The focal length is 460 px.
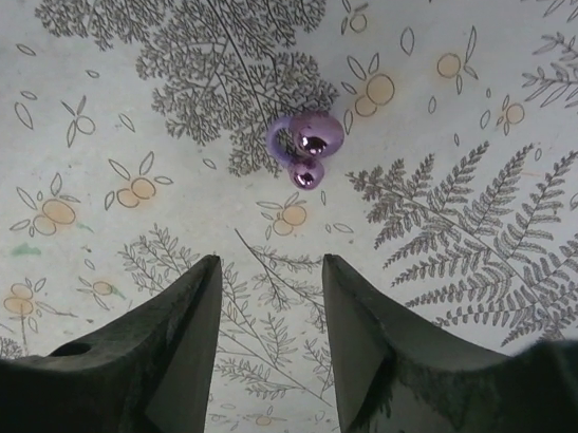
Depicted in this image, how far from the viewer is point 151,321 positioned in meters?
0.088

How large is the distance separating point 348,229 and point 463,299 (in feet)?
0.245

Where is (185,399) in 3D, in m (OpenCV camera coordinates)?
(-0.021, 0.037, 0.091)

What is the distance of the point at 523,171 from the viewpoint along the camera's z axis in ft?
0.604

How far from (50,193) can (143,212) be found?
0.036 m

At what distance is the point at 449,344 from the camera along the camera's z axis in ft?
0.252

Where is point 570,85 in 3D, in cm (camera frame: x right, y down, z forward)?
(10.0, -4.7, 16.4)

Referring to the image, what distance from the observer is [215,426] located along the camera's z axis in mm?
272

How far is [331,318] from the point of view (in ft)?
0.427

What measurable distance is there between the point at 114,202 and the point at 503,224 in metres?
0.163

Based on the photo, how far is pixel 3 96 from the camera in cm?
15.1

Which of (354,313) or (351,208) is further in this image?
(351,208)

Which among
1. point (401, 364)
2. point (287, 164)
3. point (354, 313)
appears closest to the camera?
point (401, 364)

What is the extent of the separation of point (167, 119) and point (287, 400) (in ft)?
0.583

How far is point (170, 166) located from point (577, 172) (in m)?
0.162

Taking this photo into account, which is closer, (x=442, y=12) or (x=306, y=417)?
(x=442, y=12)

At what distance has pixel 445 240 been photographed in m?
0.202

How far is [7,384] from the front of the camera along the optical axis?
0.124ft

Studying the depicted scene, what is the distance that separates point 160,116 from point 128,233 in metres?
0.055

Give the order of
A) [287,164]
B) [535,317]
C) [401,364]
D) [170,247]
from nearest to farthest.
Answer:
[401,364]
[287,164]
[170,247]
[535,317]

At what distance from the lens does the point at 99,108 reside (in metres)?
0.156

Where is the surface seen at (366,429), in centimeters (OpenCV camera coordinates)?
(1.4, 3.8, 8.2)

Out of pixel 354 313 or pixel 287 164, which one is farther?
pixel 287 164
